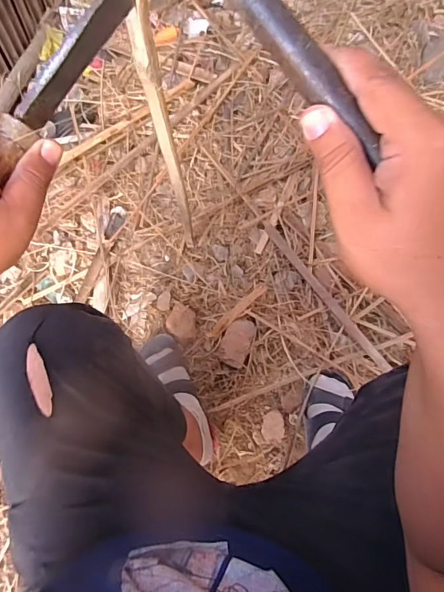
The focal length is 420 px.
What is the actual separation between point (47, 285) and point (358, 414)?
27.68 inches

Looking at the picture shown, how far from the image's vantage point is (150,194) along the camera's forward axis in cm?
96.8

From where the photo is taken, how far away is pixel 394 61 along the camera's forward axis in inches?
43.56

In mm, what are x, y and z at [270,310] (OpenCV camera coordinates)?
(96, 31, 883)

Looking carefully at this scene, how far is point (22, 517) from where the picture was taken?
1.412 ft

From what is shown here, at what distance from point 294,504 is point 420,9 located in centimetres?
128.8

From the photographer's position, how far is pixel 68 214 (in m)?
0.925

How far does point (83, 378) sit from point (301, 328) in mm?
518

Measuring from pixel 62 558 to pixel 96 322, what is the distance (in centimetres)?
25.6

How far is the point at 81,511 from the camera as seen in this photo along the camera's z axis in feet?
1.412

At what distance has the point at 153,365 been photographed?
816 mm

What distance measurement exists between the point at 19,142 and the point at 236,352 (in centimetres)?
63.7

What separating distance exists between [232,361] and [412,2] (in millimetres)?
1087

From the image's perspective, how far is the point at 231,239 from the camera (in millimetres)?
951

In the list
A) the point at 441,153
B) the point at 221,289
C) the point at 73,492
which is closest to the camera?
the point at 441,153

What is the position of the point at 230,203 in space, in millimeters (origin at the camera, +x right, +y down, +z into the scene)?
(14, -211, 967)

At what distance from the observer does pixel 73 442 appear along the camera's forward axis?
0.439 m

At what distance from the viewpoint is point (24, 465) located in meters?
0.437

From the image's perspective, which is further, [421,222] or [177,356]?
[177,356]

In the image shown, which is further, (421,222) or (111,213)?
(111,213)

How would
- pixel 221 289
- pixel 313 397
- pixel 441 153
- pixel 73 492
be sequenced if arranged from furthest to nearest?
1. pixel 221 289
2. pixel 313 397
3. pixel 73 492
4. pixel 441 153

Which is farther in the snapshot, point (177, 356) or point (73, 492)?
point (177, 356)

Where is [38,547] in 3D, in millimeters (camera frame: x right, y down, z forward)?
(-197, 268, 428)
